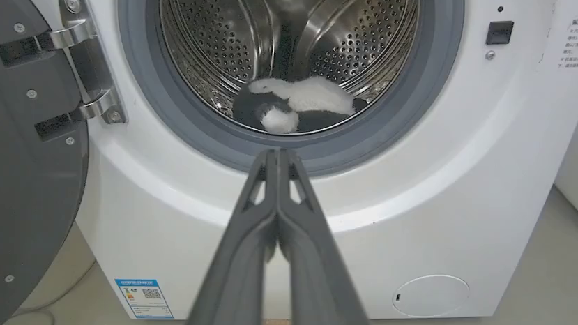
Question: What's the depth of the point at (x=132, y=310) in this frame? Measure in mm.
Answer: 592 millimetres

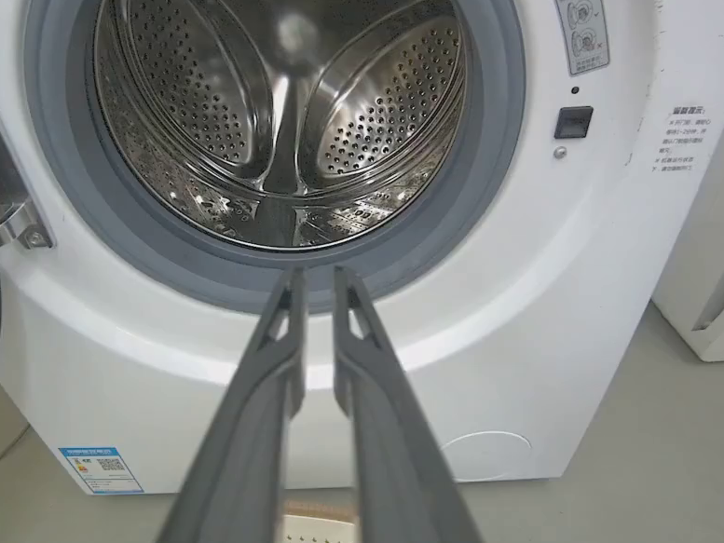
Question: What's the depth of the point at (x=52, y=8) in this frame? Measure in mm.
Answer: 252 millimetres

